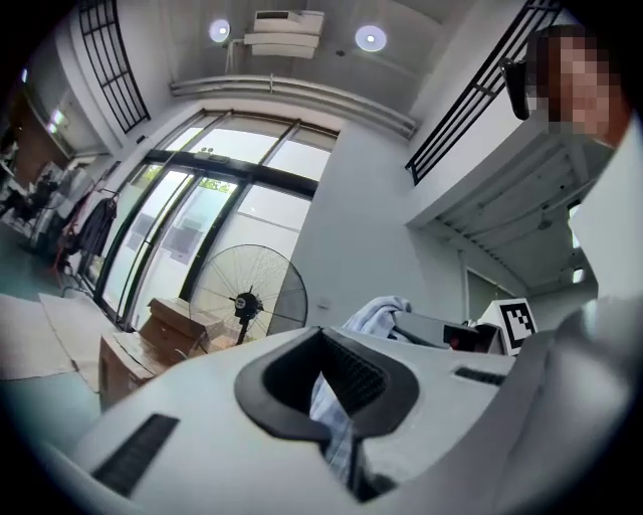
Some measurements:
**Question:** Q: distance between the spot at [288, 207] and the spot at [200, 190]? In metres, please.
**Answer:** 1.32 metres

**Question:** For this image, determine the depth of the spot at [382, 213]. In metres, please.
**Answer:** 1.70 metres

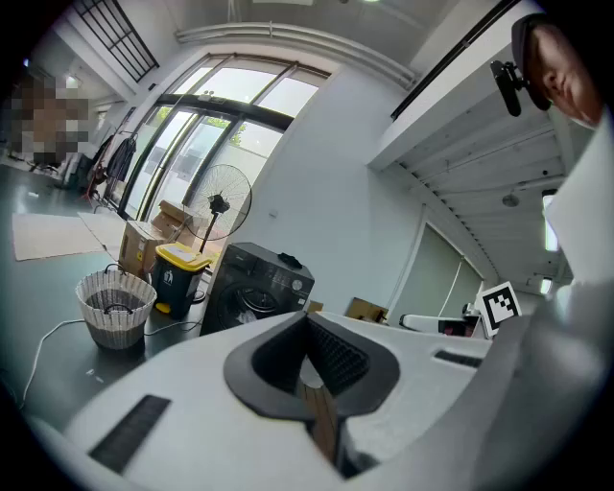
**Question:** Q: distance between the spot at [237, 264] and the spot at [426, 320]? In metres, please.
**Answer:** 0.88 metres

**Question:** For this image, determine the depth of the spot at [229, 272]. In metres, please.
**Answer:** 0.82 metres

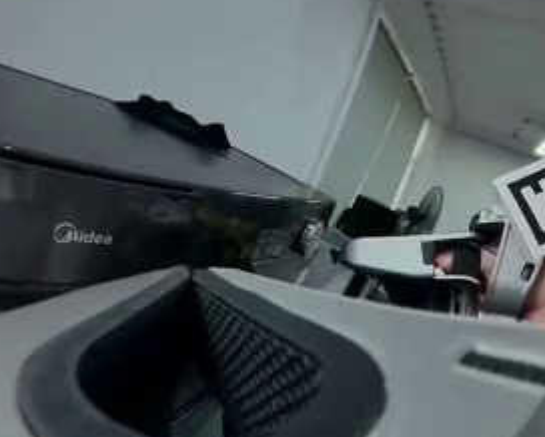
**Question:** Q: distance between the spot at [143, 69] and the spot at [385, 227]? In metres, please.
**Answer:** 2.28 metres

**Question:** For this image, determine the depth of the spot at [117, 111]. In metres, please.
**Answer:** 0.49 metres

